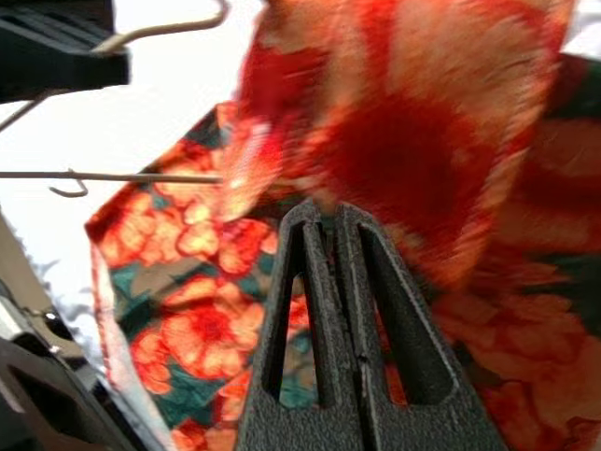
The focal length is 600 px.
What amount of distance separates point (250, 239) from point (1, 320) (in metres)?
0.264

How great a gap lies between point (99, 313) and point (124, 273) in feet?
0.171

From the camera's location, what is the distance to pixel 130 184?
63.9cm

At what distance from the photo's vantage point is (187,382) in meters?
0.582

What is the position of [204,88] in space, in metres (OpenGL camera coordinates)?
(-0.105, 0.151, -0.663)

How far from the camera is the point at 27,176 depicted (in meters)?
0.706

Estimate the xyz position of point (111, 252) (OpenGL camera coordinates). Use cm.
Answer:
(-19.9, -2.8, -63.0)

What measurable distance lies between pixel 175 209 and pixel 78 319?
16.7 cm

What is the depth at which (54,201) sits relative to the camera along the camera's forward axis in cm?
69.1

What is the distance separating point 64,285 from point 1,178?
0.171 m

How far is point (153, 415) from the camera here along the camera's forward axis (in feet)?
2.024

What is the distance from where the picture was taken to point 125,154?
66.0 centimetres

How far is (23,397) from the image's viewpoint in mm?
375

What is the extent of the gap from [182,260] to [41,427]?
268 millimetres

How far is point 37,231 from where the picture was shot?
69.1 centimetres

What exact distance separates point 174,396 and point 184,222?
0.175 m

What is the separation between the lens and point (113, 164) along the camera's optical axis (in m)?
0.659

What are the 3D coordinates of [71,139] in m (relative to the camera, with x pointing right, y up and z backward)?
(-0.265, 0.099, -0.691)
